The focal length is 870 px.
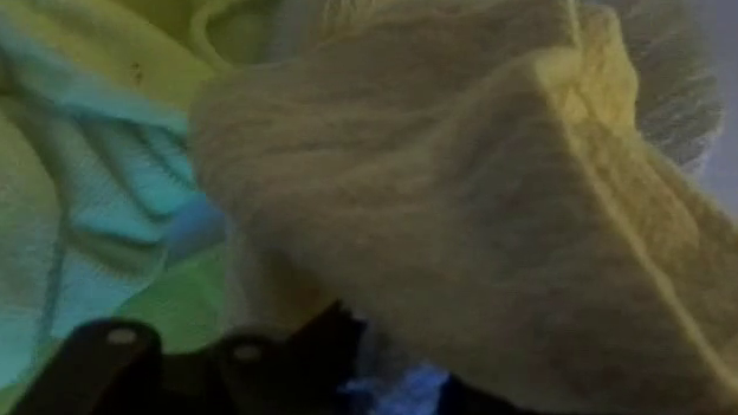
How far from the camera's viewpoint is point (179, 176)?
28.8cm

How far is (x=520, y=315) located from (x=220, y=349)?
41 mm

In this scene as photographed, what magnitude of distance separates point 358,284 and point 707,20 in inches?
11.14

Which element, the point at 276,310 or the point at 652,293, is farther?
the point at 276,310

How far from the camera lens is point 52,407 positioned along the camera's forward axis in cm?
10.7

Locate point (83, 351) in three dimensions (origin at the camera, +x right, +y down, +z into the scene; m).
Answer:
(-0.041, 0.021, 0.120)

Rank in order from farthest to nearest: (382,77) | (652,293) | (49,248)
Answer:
(49,248)
(382,77)
(652,293)

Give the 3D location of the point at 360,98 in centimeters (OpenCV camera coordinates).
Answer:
(-0.2, -1.7, 13.9)

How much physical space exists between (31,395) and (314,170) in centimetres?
5.1

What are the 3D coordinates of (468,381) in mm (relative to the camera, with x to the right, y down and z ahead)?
(12, 22, 116)

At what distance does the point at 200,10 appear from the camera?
12.48 inches

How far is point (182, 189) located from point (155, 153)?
0.62 inches

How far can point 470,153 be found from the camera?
12.0 cm

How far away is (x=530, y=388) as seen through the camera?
0.368 feet

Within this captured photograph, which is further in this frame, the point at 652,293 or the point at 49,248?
the point at 49,248

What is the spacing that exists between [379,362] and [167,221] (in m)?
0.18

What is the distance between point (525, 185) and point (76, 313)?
200 mm

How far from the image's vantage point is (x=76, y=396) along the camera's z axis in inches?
4.29

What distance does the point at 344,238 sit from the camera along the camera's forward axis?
0.12 meters

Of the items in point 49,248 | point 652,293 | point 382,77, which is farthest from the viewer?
point 49,248

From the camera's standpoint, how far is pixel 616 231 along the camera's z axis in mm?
110

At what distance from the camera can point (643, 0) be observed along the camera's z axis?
35.5 cm
